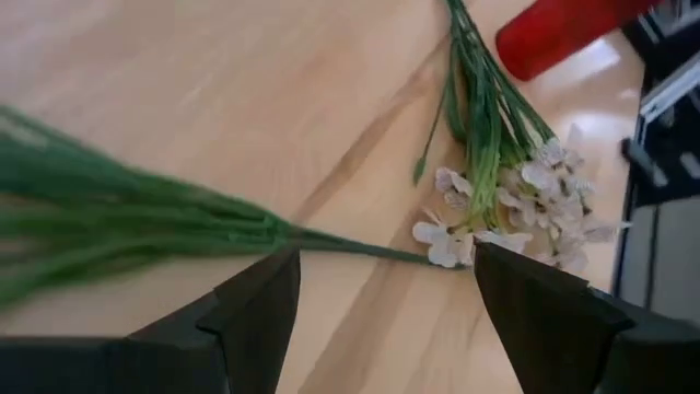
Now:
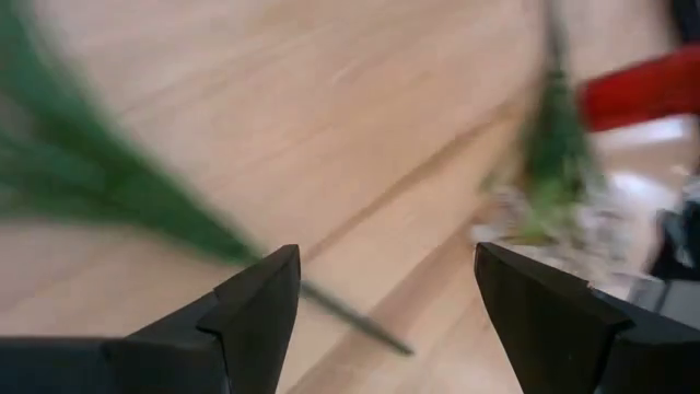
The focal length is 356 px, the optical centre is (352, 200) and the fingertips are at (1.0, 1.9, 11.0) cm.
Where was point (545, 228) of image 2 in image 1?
[501, 199]
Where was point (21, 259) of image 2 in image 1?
out of view
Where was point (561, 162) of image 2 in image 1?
[497, 122]
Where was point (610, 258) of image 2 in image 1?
[580, 212]
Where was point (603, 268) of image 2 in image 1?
[574, 226]
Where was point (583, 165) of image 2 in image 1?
[521, 119]
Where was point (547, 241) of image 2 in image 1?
[510, 212]
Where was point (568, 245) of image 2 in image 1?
[532, 211]
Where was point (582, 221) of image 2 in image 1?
[536, 181]
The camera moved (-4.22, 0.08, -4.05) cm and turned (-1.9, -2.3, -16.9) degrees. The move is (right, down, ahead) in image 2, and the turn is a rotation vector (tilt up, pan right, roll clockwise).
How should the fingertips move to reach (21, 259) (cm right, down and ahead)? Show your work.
Match in image 1: out of view, so can't triangulate
Depth by eye ~ 11.9 cm
Right of the camera = (x - centre x) * depth / focal length = (21 - 352) * 11.9 / 356 = -11.1 cm
Down from the camera = (y - centre y) * depth / focal length = (259 - 200) * 11.9 / 356 = 2.0 cm
From the fingertips = (right, down, depth) - fingertips = (-11.1, 2.0, 11.9) - (1.0, 1.9, 11.0) = (-12.1, 0.1, 0.9) cm
Would the fingertips close on that exact spot? no
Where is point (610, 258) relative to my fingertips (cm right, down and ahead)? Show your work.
Match in image 1: (580, 212)
Lens distortion: small, but there's too little parallax to triangulate reliably
Depth by eye ~ 23.7 cm
Right of the camera ~ 17.4 cm
Down from the camera ~ 3.9 cm
From the fingertips = (right, down, depth) - fingertips = (17.4, 3.9, 23.7) - (1.0, 1.9, 11.0) = (16.4, 2.0, 12.7) cm
Would the fingertips close on that exact spot? no
